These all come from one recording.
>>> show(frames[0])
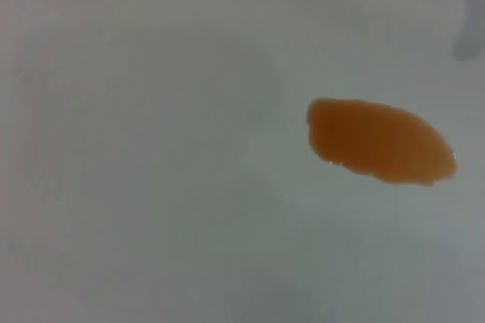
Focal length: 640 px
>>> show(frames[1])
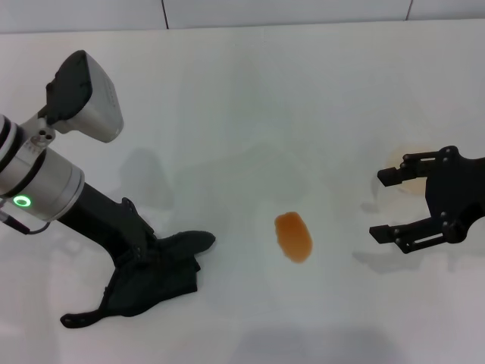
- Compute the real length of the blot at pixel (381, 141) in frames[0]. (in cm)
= 6.8
